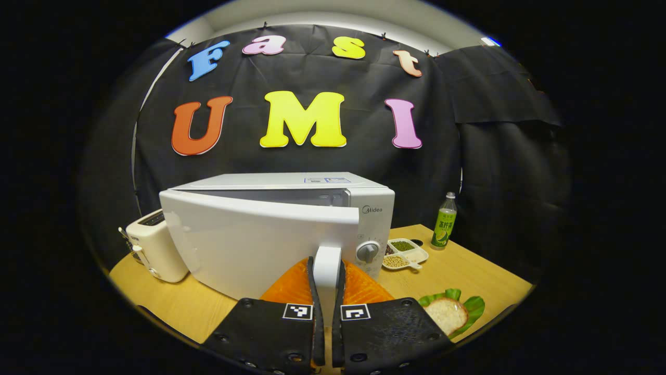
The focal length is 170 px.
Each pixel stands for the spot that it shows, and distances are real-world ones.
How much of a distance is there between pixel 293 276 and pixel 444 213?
453mm

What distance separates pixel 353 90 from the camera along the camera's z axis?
64.3cm

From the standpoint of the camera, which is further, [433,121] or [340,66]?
[433,121]

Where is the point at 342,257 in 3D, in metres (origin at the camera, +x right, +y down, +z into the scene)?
(0.010, 0.072, 0.143)

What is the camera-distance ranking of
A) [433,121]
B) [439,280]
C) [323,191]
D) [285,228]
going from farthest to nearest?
1. [433,121]
2. [439,280]
3. [323,191]
4. [285,228]

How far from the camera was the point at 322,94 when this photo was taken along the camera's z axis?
61.9cm

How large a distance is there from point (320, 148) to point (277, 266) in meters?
0.569

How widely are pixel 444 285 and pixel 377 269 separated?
0.641 feet

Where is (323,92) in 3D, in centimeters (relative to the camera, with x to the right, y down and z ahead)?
(-3.5, -48.2, 61.8)

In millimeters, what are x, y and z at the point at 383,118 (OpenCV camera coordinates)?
(241, -371, 676)

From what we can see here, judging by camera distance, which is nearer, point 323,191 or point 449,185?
point 323,191

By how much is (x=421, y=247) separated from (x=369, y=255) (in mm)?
310

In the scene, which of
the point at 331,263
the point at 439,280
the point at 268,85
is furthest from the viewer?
the point at 268,85

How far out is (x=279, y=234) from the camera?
0.477ft

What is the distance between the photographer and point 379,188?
0.239 m

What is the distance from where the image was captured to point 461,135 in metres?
0.678

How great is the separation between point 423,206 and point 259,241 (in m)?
0.791

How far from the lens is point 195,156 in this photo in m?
0.493

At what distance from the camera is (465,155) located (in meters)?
0.673

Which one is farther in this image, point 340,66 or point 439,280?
point 340,66

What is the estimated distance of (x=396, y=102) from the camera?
2.191 ft

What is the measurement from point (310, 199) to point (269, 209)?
101mm

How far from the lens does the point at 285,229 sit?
0.144 m
